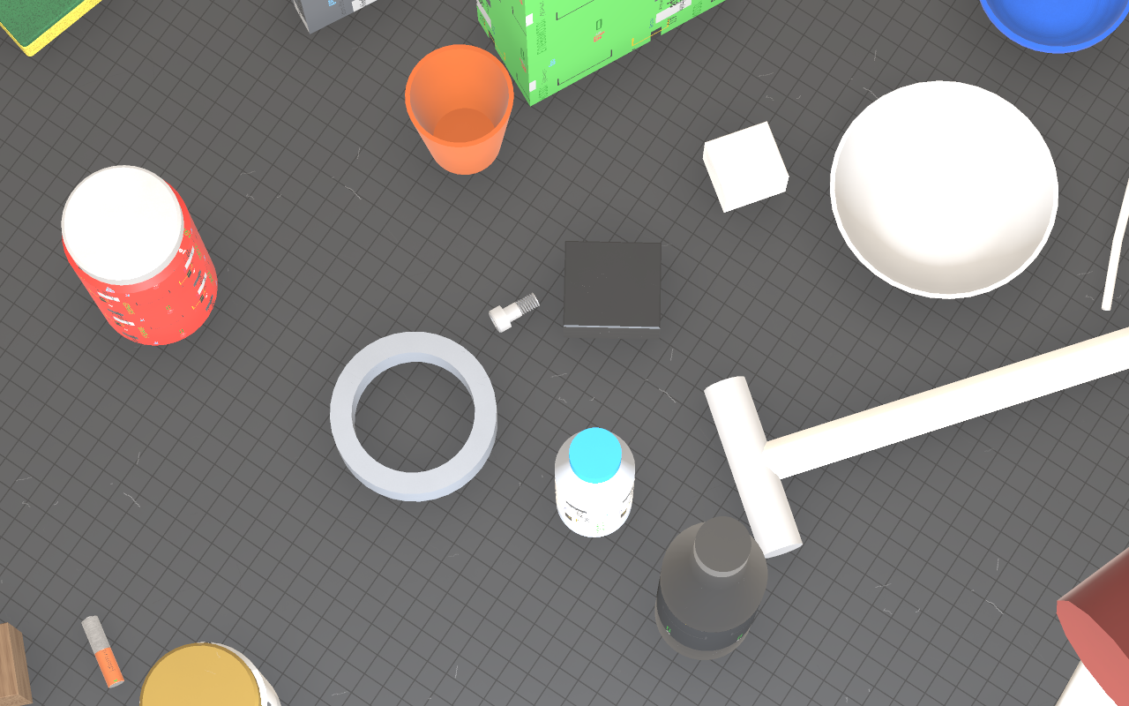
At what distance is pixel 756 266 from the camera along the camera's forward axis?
171.1 cm

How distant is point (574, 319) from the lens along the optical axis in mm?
1673

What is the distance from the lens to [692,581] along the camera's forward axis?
148.6 centimetres

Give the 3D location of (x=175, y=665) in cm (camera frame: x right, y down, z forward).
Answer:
(-22.1, 17.8, 153.9)

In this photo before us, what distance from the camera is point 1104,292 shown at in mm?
1701

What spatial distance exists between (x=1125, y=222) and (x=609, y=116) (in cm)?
33.4

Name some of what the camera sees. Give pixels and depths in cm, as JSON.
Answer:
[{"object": "bottle", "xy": [710, 589], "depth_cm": 148.1}, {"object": "bowl", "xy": [944, 190], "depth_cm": 171.9}]

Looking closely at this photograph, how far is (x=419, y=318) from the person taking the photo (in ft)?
5.590

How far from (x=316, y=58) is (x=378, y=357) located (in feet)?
0.694

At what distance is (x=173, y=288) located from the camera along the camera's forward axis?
1.601 m

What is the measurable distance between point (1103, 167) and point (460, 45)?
1.375ft

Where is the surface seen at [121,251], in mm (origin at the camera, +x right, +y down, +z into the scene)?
(-256, -59, 1562)

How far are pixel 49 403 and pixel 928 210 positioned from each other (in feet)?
1.858

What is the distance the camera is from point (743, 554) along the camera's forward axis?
1432 mm

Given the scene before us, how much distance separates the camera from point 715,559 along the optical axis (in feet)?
4.695
